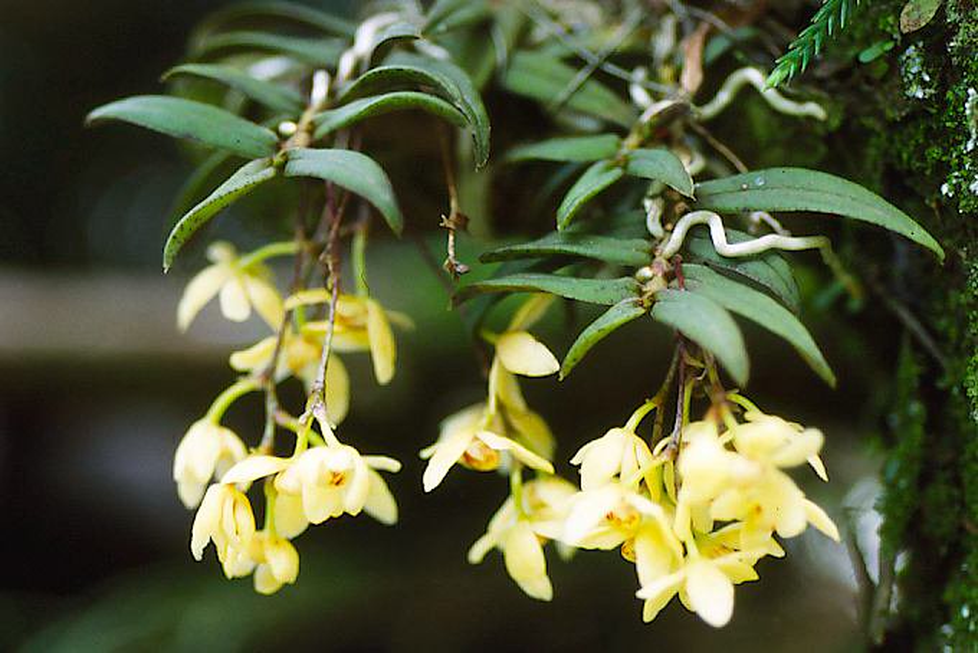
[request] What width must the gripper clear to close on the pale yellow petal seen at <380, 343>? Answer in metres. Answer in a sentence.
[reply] The real width of the pale yellow petal seen at <380, 343> is roughly 0.005 m.
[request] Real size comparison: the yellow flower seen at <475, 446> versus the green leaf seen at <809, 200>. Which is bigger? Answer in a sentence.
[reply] Measured along its longest side, the larger of the yellow flower seen at <475, 446> and the green leaf seen at <809, 200> is the green leaf.
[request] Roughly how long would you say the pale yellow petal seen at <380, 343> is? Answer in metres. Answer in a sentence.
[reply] Judging from the image, the pale yellow petal seen at <380, 343> is about 0.018 m long.
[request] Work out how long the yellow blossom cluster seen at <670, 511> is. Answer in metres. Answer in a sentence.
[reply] Measured along its longest side, the yellow blossom cluster seen at <670, 511> is about 0.065 m.
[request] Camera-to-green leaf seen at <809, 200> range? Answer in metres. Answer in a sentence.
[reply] The green leaf seen at <809, 200> sits 0.252 m from the camera.
